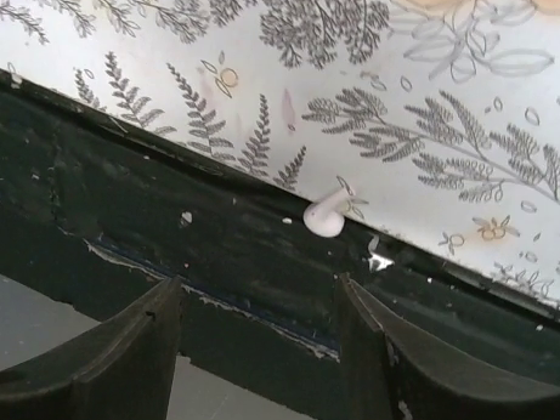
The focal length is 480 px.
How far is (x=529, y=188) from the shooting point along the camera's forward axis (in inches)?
7.56

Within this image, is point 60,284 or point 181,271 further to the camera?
point 60,284

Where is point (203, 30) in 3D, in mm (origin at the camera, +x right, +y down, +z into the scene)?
(-31, -73, 197)

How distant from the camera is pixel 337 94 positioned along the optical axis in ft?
0.639

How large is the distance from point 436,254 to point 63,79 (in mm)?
189

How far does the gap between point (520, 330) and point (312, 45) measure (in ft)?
0.520

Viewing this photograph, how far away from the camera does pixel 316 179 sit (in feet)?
0.696

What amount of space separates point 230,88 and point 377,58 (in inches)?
2.42

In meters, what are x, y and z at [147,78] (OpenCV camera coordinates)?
(-0.059, -0.058, 0.212)

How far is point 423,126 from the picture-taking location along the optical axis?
192 millimetres

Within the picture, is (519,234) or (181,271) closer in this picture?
(519,234)

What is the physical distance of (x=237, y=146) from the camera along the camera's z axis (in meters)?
0.215

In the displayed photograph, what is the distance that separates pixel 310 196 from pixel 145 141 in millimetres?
84

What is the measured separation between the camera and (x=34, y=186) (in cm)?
25.6

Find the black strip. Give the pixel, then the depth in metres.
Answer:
[118,202], 0.247 metres

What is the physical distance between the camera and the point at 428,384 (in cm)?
7.1

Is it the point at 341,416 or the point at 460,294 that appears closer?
the point at 460,294

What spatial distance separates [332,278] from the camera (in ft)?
0.771
